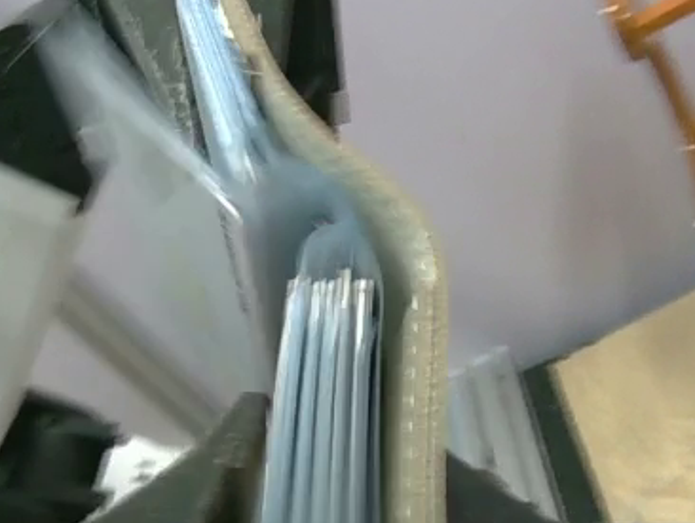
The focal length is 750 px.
Operator: At what distance from the camera does the point at (x=44, y=107) appear? Tell me briefly.
Robot: The camera is 28 centimeters from the point at (x=44, y=107).
Operator: If you measured straight from the point at (x=397, y=459) to the point at (x=502, y=299) with a ruler, what would you get? Tell me briefly.
Robot: 66 centimeters or so.
Operator: For this image, determine the depth of the point at (x=2, y=223). Tell me briefly.
Robot: Looks like 31 centimeters.
Operator: How far from the camera would you say the point at (x=397, y=459) is? Tell me briefly.
Robot: It's about 8 centimeters away.
Operator: The point at (x=44, y=107) to the point at (x=2, y=223), how far? Tell me briefly.
Robot: My estimate is 6 centimeters.
Operator: Let me know the depth of the point at (x=526, y=56). Tell me briefly.
Robot: 61 centimeters, roughly.
Operator: The point at (x=411, y=309) is how far from the camera? Tell me briefly.
Robot: I'd estimate 9 centimeters.
Operator: For this image, determine the depth of the point at (x=502, y=299). Tell me briefly.
Robot: Around 73 centimeters.
